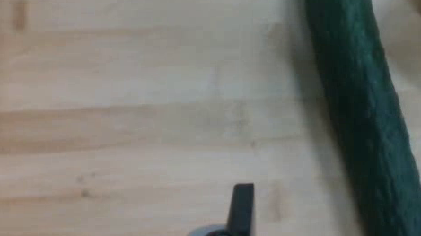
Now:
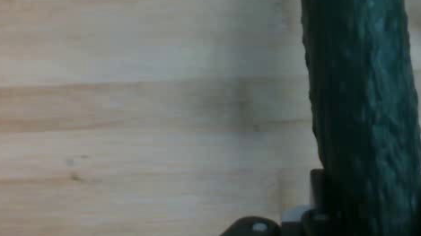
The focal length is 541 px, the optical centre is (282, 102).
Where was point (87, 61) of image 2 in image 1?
[97, 86]
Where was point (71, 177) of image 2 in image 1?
[81, 193]
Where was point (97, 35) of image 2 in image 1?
[106, 63]
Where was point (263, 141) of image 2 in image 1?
[259, 156]
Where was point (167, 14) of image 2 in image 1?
[170, 45]
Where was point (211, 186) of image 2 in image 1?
[214, 197]
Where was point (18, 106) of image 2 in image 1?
[31, 128]
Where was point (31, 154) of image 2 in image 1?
[44, 173]
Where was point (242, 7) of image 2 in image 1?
[238, 39]
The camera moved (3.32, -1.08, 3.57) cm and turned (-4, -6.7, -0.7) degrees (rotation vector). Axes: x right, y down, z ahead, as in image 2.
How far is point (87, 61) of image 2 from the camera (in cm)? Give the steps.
Match in image 1: (97, 86)
Lens distortion: small
Corrected for the turn = (97, 86) rotated by (4, 6.7, 0.7) degrees = (165, 47)
Disparity in x = 165 - 87 = 78 px
Pixels from centre = 165 - 282 = -117 px
Depth = (focal length × move right - pixels from centre × move ahead) / disparity = (541 × 3.32 - (-117) × 3.57) / 78 = (1796.12 - (-417.69)) / 78 = 2213.81 / 78 = 28.4 cm
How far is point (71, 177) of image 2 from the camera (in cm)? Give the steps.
Match in image 1: (81, 193)
Lens distortion: small
Corrected for the turn = (81, 193) rotated by (4, 6.7, 0.7) degrees = (151, 150)
Disparity in x = 151 - 71 = 80 px
Pixels from centre = 151 - 282 = -131 px
Depth = (focal length × move right - pixels from centre × move ahead) / disparity = (541 × 3.32 - (-131) × 3.57) / 80 = (1796.12 - (-467.67)) / 80 = 2263.79 / 80 = 28.3 cm
